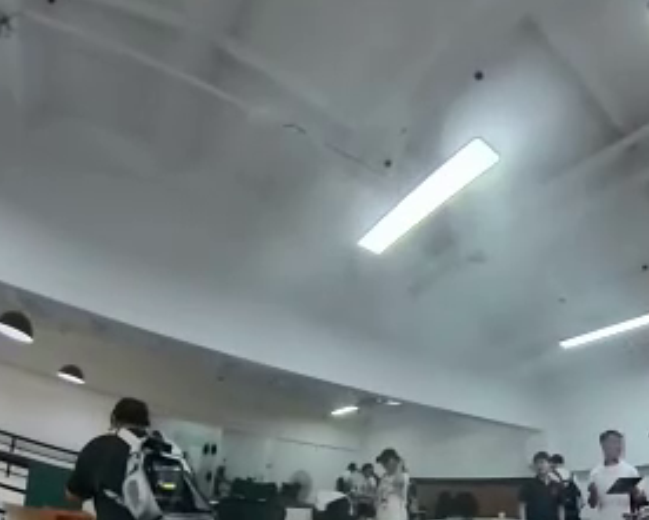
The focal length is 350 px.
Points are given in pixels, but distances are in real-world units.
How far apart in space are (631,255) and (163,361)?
753.5 centimetres

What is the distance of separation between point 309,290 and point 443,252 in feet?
4.824

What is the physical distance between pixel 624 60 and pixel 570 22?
45.4 cm

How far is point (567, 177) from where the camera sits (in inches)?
97.38

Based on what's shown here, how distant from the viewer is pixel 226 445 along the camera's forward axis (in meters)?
6.768

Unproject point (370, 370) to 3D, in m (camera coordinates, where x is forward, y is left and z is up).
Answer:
(3.719, -0.449, -1.173)

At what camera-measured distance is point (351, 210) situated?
144.93 inches

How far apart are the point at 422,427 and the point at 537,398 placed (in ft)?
8.982

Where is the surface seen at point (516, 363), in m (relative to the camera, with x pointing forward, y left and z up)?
(4.746, -2.878, -1.544)

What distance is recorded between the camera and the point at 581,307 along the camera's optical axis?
12.026 feet

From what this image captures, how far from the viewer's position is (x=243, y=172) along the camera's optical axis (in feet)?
12.025

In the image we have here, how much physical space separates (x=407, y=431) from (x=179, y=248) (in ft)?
19.288

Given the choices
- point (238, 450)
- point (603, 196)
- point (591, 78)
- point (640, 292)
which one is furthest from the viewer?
point (238, 450)

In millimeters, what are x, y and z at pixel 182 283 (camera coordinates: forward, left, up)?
(3336, 1264, -175)

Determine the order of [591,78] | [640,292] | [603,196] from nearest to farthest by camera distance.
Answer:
[591,78] < [603,196] < [640,292]

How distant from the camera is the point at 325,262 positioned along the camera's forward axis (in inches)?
161.55

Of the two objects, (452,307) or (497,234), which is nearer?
(497,234)

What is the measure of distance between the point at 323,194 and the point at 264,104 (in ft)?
3.227

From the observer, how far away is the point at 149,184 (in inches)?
142.35

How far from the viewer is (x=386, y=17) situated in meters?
2.252

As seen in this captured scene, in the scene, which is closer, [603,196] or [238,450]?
[603,196]

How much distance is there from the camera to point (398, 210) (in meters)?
2.278

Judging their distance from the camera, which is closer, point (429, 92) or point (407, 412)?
point (429, 92)
